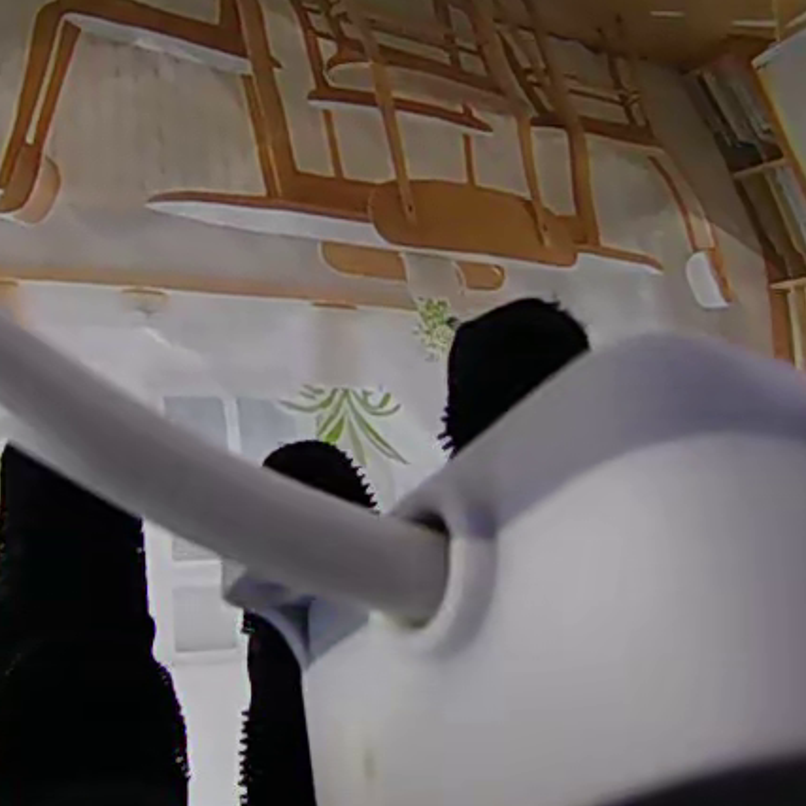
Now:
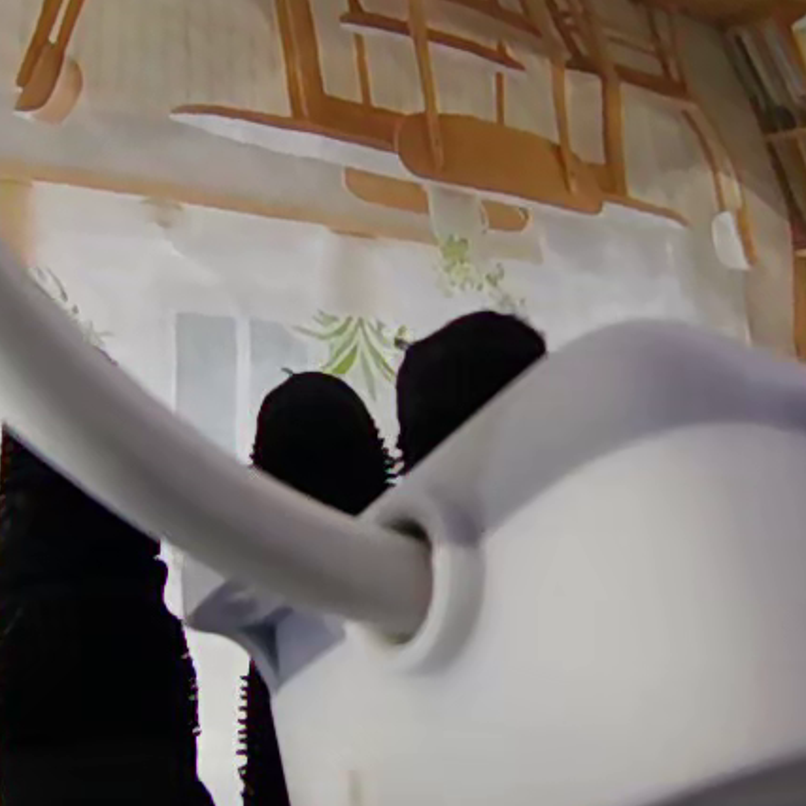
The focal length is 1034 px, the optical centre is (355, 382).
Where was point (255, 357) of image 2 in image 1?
[245, 434]
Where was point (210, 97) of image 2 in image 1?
[185, 183]
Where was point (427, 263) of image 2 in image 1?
[407, 328]
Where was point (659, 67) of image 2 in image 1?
[623, 114]
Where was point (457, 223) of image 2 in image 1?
[435, 286]
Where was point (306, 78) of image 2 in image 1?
[278, 157]
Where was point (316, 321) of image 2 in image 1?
[302, 395]
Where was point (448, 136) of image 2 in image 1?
[421, 202]
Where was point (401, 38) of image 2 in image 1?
[369, 110]
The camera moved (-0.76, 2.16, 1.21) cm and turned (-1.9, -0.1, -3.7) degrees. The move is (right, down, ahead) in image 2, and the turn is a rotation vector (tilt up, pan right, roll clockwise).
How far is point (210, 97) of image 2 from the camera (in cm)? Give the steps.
Match in image 1: (185, 183)
Lens distortion: small
Without the rotation = (185, 183) rotated by (1.9, 0.1, 3.7) degrees = (200, 137)
Parallax in y = 137 − 97 = 40 px
Pixels from centre = 137 − 382 = -245 px
Depth = (focal length × move down − pixels from centre × move ahead) ÷ parallax = (1034 × 2.16 − (-245) × 1.21) ÷ 40 = (2233.44 − (-296.45)) ÷ 40 = 2529.89 ÷ 40 = 63.2 cm
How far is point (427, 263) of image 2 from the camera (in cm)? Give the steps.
Match in image 1: (407, 328)
Lens distortion: small
Without the rotation = (407, 328) rotated by (1.9, 0.1, 3.7) degrees = (413, 297)
Parallax in y = 297 − 263 = 34 px
Pixels from centre = 297 − 382 = -85 px
Depth = (focal length × move down − pixels from centre × move ahead) ÷ parallax = (1034 × 2.16 − (-85) × 1.21) ÷ 34 = (2233.44 − (-102.85)) ÷ 34 = 2336.29 ÷ 34 = 68.7 cm
